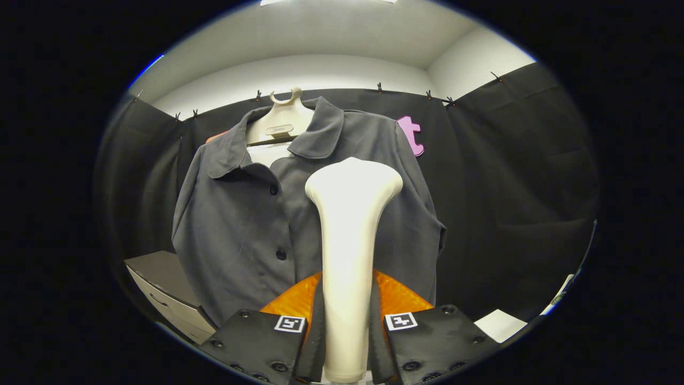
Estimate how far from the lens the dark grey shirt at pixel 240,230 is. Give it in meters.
0.216 meters
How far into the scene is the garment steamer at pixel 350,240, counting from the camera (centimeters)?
11.8 centimeters
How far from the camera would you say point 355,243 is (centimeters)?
11.8 centimeters
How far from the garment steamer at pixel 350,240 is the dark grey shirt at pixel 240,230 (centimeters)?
18.5 centimeters
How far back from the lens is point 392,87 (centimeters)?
109.8 centimeters
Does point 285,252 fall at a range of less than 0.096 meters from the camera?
no
